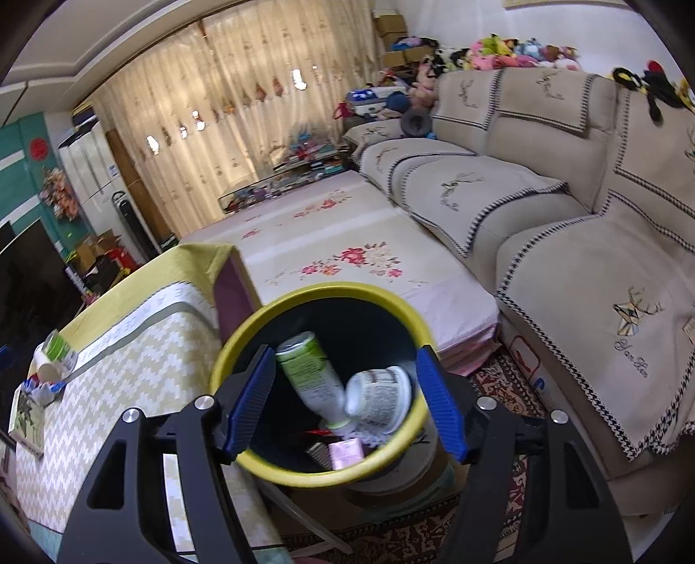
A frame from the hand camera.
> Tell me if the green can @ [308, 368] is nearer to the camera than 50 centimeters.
yes
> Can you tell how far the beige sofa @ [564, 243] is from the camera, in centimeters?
I'd say 51.6 centimeters.
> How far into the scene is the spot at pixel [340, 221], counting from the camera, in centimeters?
153.7 centimeters from the camera.
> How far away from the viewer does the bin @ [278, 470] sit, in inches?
About 6.7 inches from the camera.
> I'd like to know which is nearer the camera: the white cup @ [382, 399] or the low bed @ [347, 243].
The white cup, by the look of it.
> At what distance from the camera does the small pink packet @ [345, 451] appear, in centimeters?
About 28.0 centimeters from the camera.
